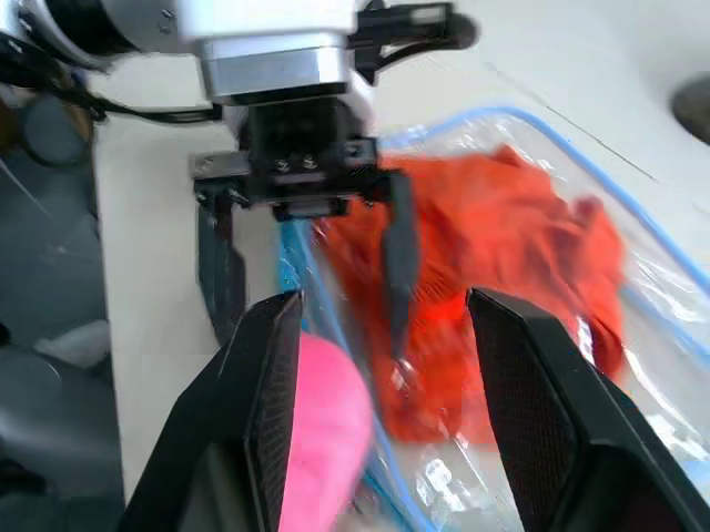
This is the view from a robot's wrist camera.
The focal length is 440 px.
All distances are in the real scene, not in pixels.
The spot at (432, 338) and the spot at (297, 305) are 0.123m apart.
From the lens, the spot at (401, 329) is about 0.168m away.
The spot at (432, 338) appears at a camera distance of 0.208m.
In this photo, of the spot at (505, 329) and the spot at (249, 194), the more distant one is the spot at (249, 194).
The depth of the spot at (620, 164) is 0.332m.
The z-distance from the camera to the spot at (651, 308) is 0.257m.
